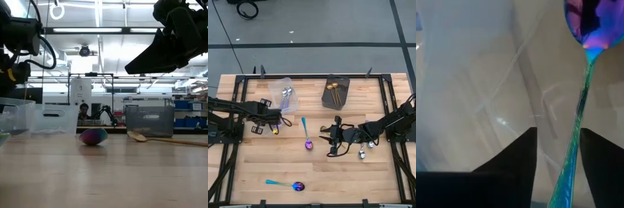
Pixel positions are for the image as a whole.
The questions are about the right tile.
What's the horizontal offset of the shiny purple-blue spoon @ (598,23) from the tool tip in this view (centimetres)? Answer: Right 1.7 centimetres
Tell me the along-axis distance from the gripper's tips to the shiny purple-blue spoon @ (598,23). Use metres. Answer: 0.006 metres
